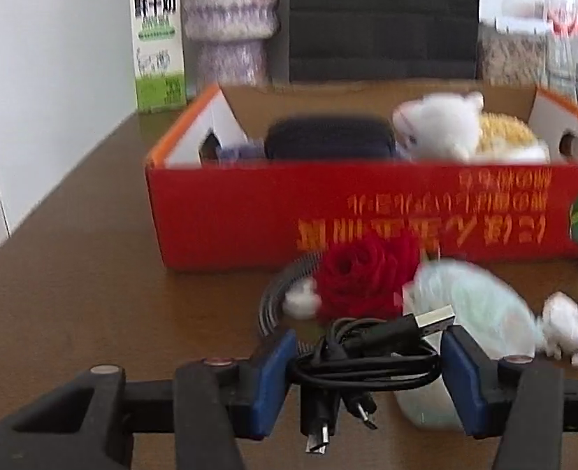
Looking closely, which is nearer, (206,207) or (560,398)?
(560,398)

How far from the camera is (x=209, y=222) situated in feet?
1.004

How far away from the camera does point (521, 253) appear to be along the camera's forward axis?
0.308 metres

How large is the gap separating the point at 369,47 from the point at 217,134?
31.7 cm

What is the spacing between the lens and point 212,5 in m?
0.628

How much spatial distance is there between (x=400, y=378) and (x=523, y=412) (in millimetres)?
60

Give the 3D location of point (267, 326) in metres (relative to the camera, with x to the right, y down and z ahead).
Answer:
(-0.011, 0.046, 0.258)

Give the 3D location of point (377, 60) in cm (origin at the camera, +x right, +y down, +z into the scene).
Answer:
(11.4, -23.2, 66.0)

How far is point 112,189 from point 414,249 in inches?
12.01

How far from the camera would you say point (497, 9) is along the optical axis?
719 mm

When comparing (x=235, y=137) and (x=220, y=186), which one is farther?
(x=235, y=137)

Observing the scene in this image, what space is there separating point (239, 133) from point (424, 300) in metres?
0.343

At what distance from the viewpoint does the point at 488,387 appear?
0.325ft

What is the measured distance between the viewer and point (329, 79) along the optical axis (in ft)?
2.209

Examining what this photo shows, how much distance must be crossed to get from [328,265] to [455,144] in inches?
5.95

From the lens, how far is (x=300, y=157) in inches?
11.09

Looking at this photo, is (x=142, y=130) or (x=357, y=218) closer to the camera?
(x=357, y=218)

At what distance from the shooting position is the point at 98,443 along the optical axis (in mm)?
73

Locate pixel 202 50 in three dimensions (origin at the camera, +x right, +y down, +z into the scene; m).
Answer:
(-0.124, -0.249, 0.678)

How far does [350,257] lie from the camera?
25.9 cm

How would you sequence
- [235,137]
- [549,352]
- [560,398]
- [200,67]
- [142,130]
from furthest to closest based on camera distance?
[200,67]
[142,130]
[235,137]
[549,352]
[560,398]

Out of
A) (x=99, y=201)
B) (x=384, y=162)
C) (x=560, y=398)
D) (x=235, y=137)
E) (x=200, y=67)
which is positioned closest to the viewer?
(x=560, y=398)

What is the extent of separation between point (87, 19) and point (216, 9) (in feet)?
0.881
